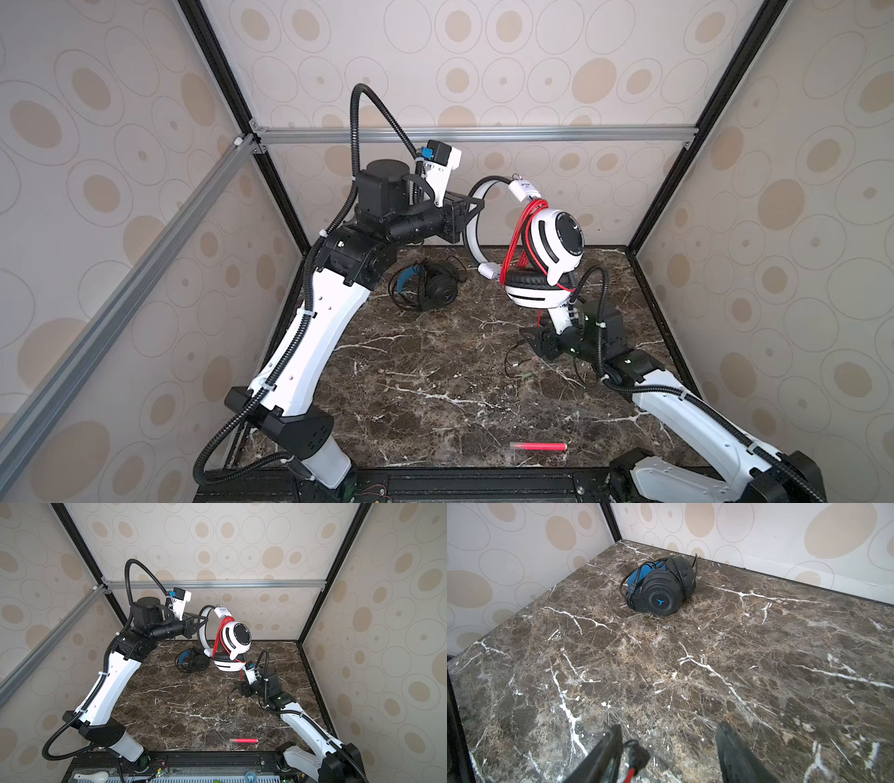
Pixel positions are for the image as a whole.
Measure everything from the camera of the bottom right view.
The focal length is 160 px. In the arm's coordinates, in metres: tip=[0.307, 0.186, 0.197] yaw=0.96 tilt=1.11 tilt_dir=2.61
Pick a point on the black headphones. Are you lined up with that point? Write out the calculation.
Black headphones: pixel (659, 589)
Where the gripper would land if it went straight down: (687, 752)
Offset right in the image ≈ -0.035 m
Offset up in the image ≈ 0.272 m
Image right, in the arm's axes = (cos(yaw), sin(yaw)) = (cos(0.96), sin(0.96)) = (0.574, 0.819)
Image up, in the arm's axes = (-sin(yaw), cos(yaw)) = (-0.819, 0.574)
Move = offset right × image right + offset up × image up = -0.035 × (0.574, 0.819) + 0.272 × (-0.819, 0.574) = (-0.243, 0.127) m
Goal = tip + move = (0.307, 0.186) + (-0.243, 0.127) = (0.064, 0.313) m
Length of the move = √((-0.243)² + 0.127²) = 0.274 m
Lined up (within 0.02 m)? 0.274 ≥ 0.02, so no
